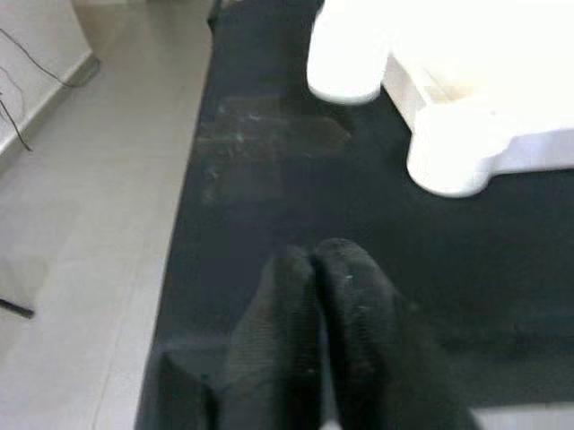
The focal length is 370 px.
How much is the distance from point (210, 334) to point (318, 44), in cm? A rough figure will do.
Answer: 18 cm
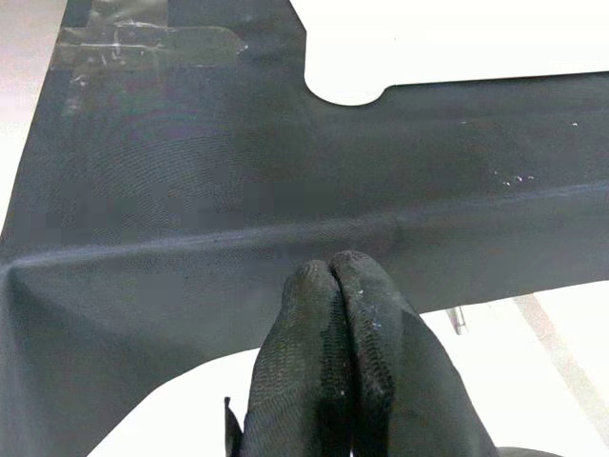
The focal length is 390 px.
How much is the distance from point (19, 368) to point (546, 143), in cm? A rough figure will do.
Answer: 33 cm
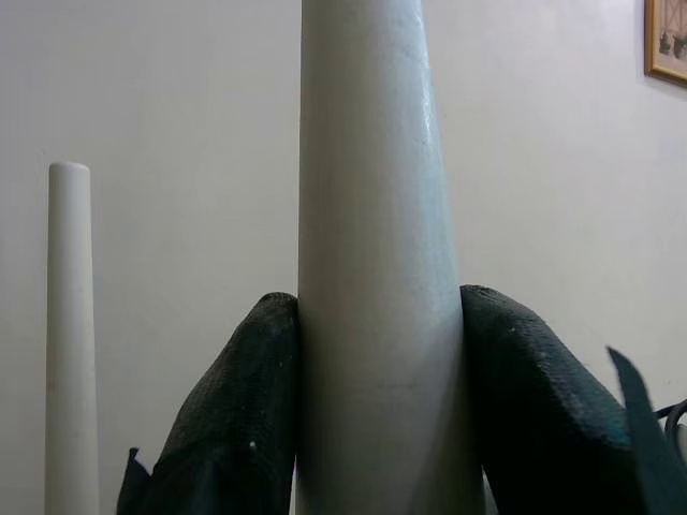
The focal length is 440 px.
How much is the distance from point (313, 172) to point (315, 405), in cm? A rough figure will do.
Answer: 5 cm
